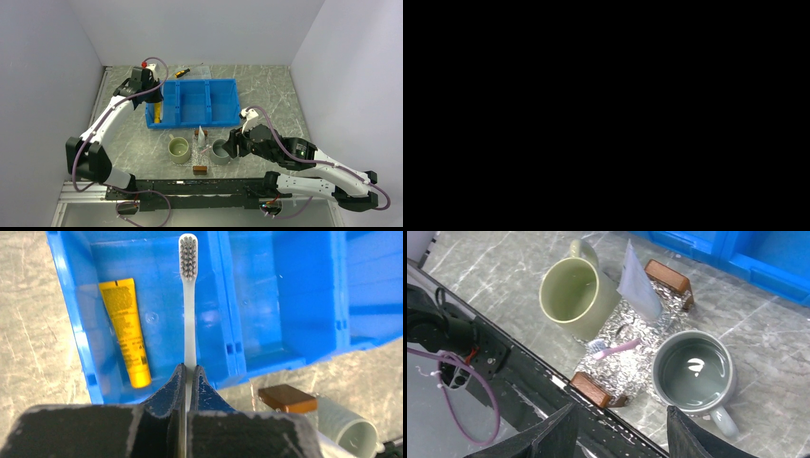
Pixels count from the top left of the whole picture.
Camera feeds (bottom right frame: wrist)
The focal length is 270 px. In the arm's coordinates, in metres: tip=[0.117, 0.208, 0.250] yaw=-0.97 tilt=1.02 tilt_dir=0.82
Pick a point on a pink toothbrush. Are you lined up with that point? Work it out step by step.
Pink toothbrush: at (615, 348)
Spot straight below the gripper: (686, 407)
Offset right in the image ~ -0.072 m
Offset up in the image ~ 0.074 m
Image right, in the arm's axes = (cos(yaw), sin(yaw)) = (cos(-0.97), sin(-0.97)) = (0.565, -0.825)
Image up, in the arm's axes = (-sin(yaw), cos(yaw)) = (0.825, 0.565)
Move = offset right * image right + offset up * image up = -0.072 * (0.565, -0.825) + 0.074 * (0.825, 0.565) = (0.020, 0.101) m
New position = tip + move = (0.117, 0.208) + (0.020, 0.101) = (0.137, 0.309) m
Distance to move = sqrt(0.020**2 + 0.101**2) = 0.103 m
Lined up (within 0.02 m)? 0.103 >= 0.02, so no
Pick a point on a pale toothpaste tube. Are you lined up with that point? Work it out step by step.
Pale toothpaste tube: at (639, 286)
Spot straight below the gripper: (686, 407)
Offset right in the image ~ -0.023 m
Offset up in the image ~ 0.122 m
Image right, in the arm's axes = (cos(yaw), sin(yaw)) = (cos(-0.97), sin(-0.97)) = (0.565, -0.825)
Image up, in the arm's axes = (-sin(yaw), cos(yaw)) = (0.825, 0.565)
Move = offset right * image right + offset up * image up = -0.023 * (0.565, -0.825) + 0.122 * (0.825, 0.565) = (0.088, 0.088) m
New position = tip + move = (0.117, 0.208) + (0.088, 0.088) = (0.205, 0.296) m
Distance to move = sqrt(0.088**2 + 0.088**2) = 0.124 m
Lined up (within 0.02 m)? 0.124 >= 0.02, so no
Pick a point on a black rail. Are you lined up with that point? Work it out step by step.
Black rail: at (612, 433)
Spot straight below the gripper: (686, 407)
Offset right in the image ~ -0.113 m
Offset up in the image ~ -0.039 m
Image right, in the arm's axes = (cos(yaw), sin(yaw)) = (cos(-0.97), sin(-0.97)) = (0.565, -0.825)
Image up, in the arm's axes = (-sin(yaw), cos(yaw)) = (0.825, 0.565)
Move = offset right * image right + offset up * image up = -0.113 * (0.565, -0.825) + (-0.039) * (0.825, 0.565) = (-0.096, 0.071) m
New position = tip + move = (0.117, 0.208) + (-0.096, 0.071) = (0.021, 0.279) m
Distance to move = sqrt((-0.096)**2 + 0.071**2) = 0.119 m
Lined up (within 0.02 m)? 0.119 >= 0.02, so no
